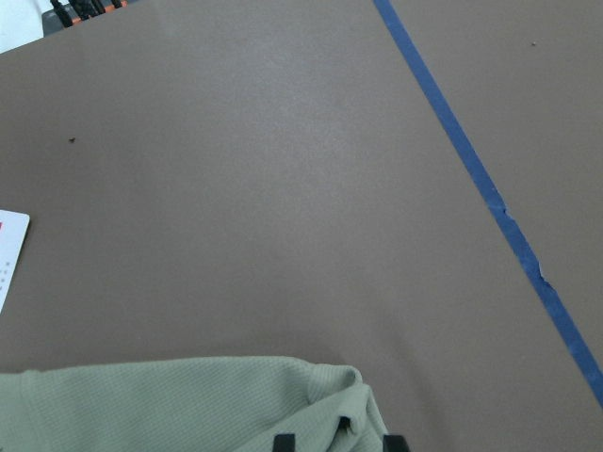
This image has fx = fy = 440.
depth of the spot at (400, 76)
0.275 m
Checking: how far is the spot at (308, 343) from my camera right now?
0.234 m
i need the depth for the spot at (548, 80)
0.274 m
Tell me the distance from the viewpoint to the spot at (389, 177).
0.259 m
I'd like the distance from the camera to the spot at (49, 153).
0.265 m
For this image, determine the depth of the spot at (252, 67).
0.279 m
How far away does the spot at (548, 67) sit from the point where this was shot?
0.276 m
